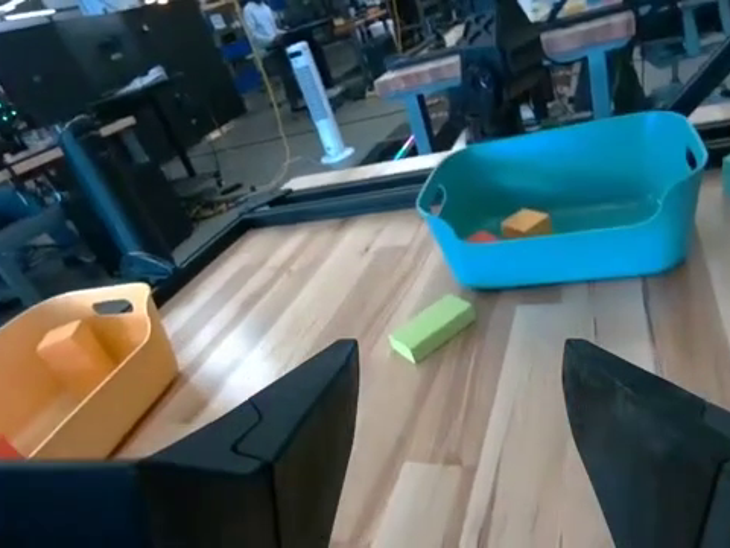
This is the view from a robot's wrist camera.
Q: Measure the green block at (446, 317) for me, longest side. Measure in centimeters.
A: About 6.3 centimetres
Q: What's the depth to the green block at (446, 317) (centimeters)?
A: About 36.3 centimetres
